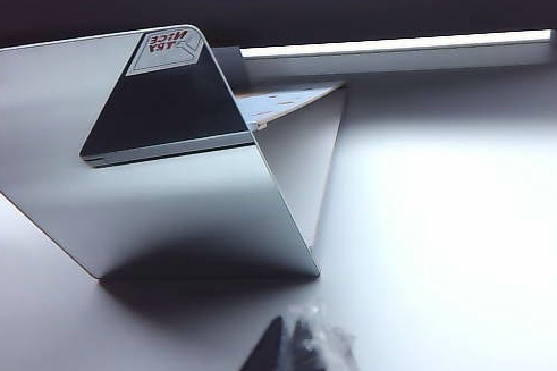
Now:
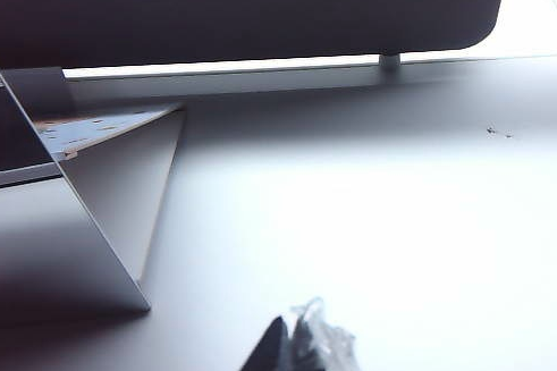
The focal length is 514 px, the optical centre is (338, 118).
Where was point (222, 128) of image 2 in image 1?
[384, 106]
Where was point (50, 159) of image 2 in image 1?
[246, 128]
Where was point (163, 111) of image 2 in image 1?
[331, 88]
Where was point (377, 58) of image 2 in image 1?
[548, 34]
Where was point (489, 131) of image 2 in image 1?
out of view
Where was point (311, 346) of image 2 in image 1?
on the gripper
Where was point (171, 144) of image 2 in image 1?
[335, 120]
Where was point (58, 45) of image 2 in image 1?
[238, 27]
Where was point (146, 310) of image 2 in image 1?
[316, 276]
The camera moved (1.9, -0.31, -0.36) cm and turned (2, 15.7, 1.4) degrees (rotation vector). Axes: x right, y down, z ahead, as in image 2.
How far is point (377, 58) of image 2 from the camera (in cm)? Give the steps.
Match in image 1: (548, 34)
Lens distortion: small
Corrected for the turn = (548, 34) rotated by (-2, -15.7, -1.4) degrees = (394, 54)
Disparity in x = 394 − 377 = 17 px
Pixels from centre = 394 − 338 = 56 px
Depth = (focal length × move right − pixels from centre × move ahead) ÷ disparity = (514 × 1.9 − 56 × (-0.36)) ÷ 17 = (976.6 − (-20.16)) ÷ 17 = 996.76 ÷ 17 = 58.6 cm
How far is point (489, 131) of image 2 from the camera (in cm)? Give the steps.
Match in image 1: out of view, so can't triangulate
Estimated depth ≈ 48.8 cm
